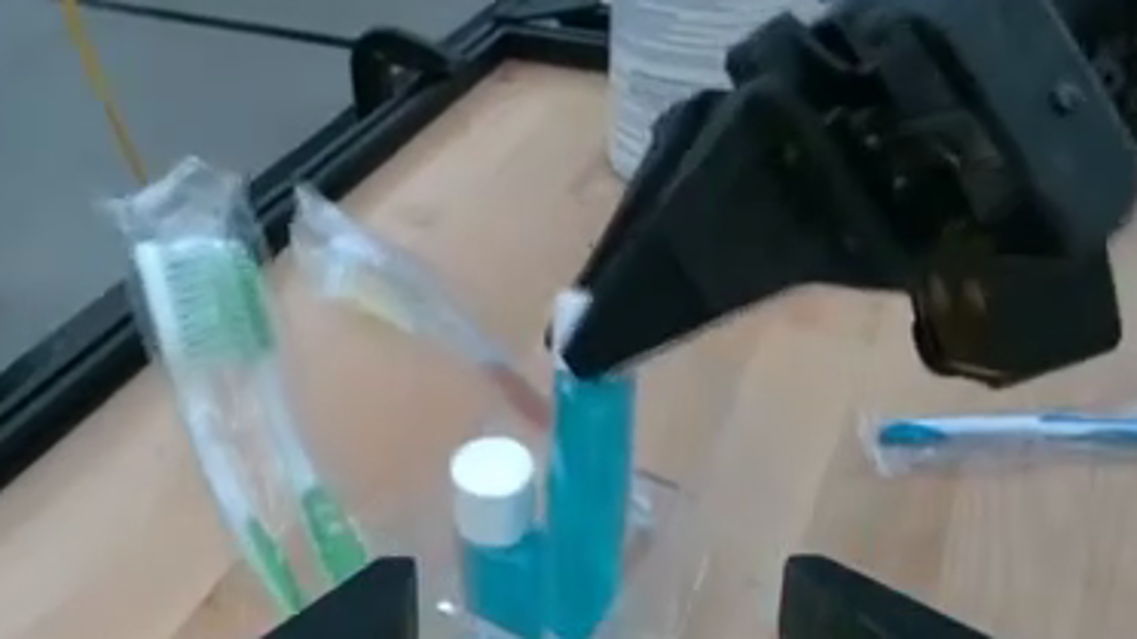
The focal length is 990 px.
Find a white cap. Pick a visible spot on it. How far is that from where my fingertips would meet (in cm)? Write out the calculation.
Where the fingertips would meet: at (595, 590), depth ≈ 11.0 cm
White cap: at (490, 469), depth ≈ 24.8 cm
Forward = object depth - fingertip depth = 24.8 - 11.0 = 13.8 cm
Right of the fingertips ≈ -1.3 cm
Down from the fingertips ≈ -0.6 cm
Distance = sqrt(forward^2 + right^2 + down^2) = sqrt(13.8^2 + (-1.3)^2 + (-0.6)^2) = 13.9 cm
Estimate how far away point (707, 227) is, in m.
0.218
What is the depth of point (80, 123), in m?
2.542
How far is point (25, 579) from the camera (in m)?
0.362
